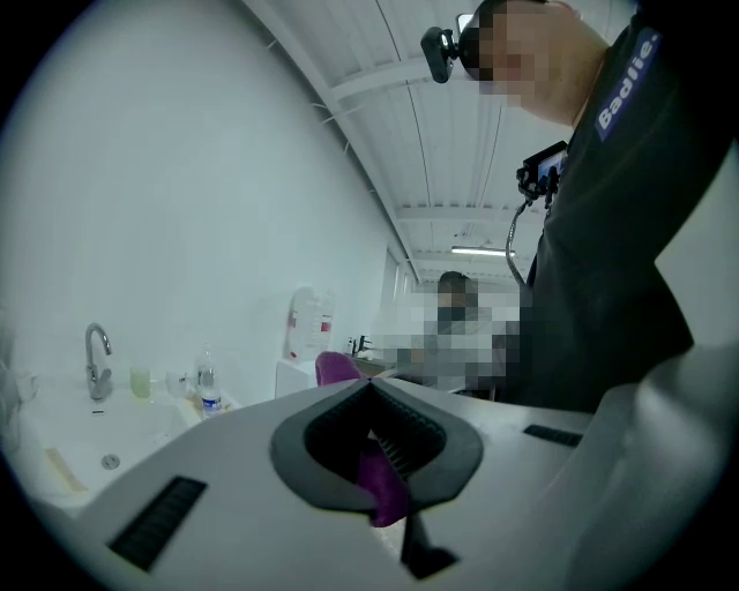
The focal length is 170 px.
Input: Compute the depth of the spot at [307, 245] in camera coordinates. Use a full sentence.
Output: In camera coordinates, the spot at [307, 245] has a depth of 1.20 m.
Input: Compute the depth of the spot at [267, 207] in camera coordinates. Use a full sentence.
Output: In camera coordinates, the spot at [267, 207] has a depth of 0.85 m.
Input: Compute the depth of the spot at [281, 324] in camera coordinates. Use a full sentence.
Output: In camera coordinates, the spot at [281, 324] has a depth of 1.02 m.
Input: Compute the depth of the spot at [420, 252] in camera coordinates. Use a full sentence.
Output: In camera coordinates, the spot at [420, 252] has a depth of 4.26 m.
Input: Compute the depth of the spot at [360, 324] in camera coordinates. Use a full sentence.
Output: In camera coordinates, the spot at [360, 324] has a depth of 2.16 m.
Input: Compute the depth of the spot at [431, 185] in camera coordinates. Use a full sentence.
Output: In camera coordinates, the spot at [431, 185] has a depth of 2.09 m.
